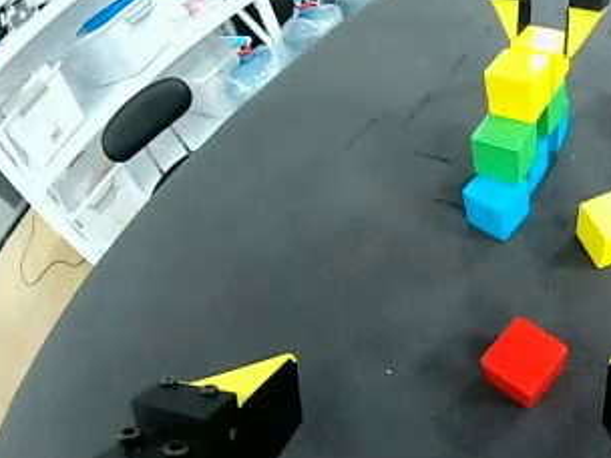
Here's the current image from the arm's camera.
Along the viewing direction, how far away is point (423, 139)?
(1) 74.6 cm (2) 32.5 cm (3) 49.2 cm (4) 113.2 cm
(2) 32.5 cm
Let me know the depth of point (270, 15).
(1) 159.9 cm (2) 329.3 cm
(1) 159.9 cm
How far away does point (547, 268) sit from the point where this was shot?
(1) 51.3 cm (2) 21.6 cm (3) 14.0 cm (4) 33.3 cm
(2) 21.6 cm
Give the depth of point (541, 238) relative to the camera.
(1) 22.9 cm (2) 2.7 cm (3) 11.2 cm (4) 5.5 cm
(1) 22.9 cm
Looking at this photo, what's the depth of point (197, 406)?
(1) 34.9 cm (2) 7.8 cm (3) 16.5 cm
(2) 7.8 cm
